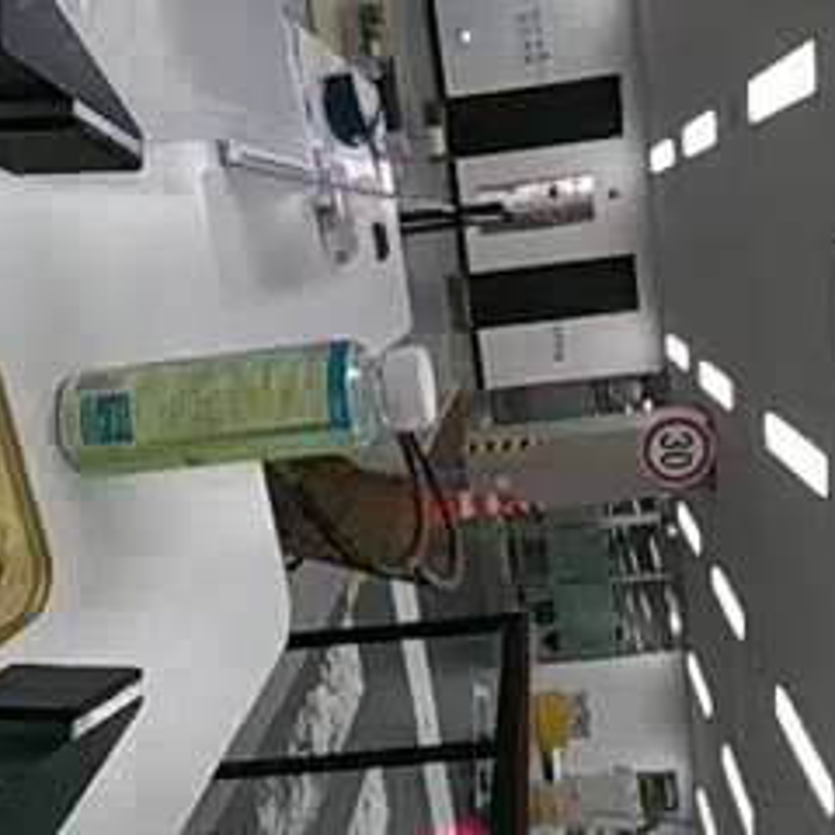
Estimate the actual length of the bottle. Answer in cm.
Roughly 19.8 centimeters.

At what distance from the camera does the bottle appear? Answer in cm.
Its depth is about 36.6 centimeters.

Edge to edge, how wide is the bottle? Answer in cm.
Approximately 5.1 centimeters.

